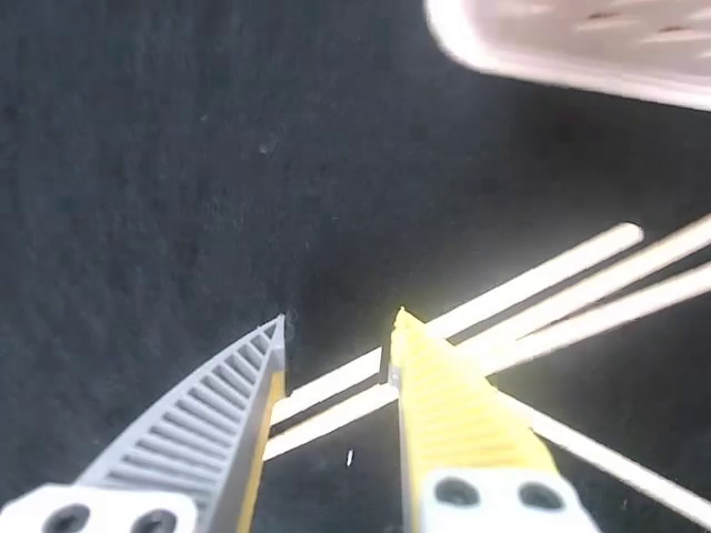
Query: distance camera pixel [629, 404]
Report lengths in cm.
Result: 13.5 cm
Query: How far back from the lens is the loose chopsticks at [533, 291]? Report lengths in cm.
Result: 12.9 cm
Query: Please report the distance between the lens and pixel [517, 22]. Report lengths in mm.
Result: 114 mm
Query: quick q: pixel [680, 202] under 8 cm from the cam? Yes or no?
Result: no
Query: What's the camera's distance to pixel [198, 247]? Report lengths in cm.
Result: 13.1 cm
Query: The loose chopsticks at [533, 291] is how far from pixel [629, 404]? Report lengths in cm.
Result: 4.1 cm
